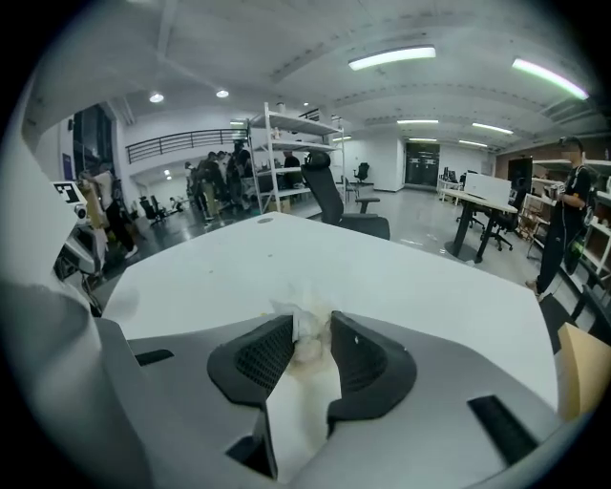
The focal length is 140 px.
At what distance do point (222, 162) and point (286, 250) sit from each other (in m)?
3.54

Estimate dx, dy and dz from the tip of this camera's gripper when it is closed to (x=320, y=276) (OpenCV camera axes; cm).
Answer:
(1.9, -0.4, 10.7)

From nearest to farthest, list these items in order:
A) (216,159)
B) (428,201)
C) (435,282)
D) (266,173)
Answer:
1. (435,282)
2. (266,173)
3. (216,159)
4. (428,201)

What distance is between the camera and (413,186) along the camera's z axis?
5695mm

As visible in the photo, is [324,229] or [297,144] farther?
[297,144]

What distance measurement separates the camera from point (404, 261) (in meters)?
0.22

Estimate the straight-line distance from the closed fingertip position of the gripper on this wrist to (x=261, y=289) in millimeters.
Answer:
112

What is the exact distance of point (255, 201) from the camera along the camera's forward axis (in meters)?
3.02

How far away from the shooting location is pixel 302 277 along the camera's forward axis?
21.5cm

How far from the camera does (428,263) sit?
208 millimetres

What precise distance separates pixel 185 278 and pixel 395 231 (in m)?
2.63

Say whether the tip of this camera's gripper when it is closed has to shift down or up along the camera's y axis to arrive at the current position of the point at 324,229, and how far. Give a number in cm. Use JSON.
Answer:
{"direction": "up", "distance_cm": 9.0}

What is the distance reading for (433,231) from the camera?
2.10m

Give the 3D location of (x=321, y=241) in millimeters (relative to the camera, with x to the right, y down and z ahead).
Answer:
(20, -6, 316)

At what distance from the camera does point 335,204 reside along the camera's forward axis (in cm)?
126.2

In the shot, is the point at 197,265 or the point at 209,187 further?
the point at 209,187

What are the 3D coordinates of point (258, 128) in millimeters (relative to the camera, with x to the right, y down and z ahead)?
(-928, -1993, 2018)

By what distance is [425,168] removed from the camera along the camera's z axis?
16.453 ft

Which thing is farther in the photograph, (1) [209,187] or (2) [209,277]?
(1) [209,187]

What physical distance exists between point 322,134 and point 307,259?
12.371 ft

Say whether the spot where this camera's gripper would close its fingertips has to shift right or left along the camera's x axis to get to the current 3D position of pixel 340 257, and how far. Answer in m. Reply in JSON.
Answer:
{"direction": "right", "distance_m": 0.057}

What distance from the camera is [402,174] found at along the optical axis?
18.715 ft

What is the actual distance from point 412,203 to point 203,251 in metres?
4.97

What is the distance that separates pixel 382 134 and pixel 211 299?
285.35 inches

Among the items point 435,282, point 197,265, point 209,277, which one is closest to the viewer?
point 435,282

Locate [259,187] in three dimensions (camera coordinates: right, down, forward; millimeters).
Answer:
(-960, -1024, 2446)

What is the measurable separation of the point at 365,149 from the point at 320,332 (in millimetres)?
7292
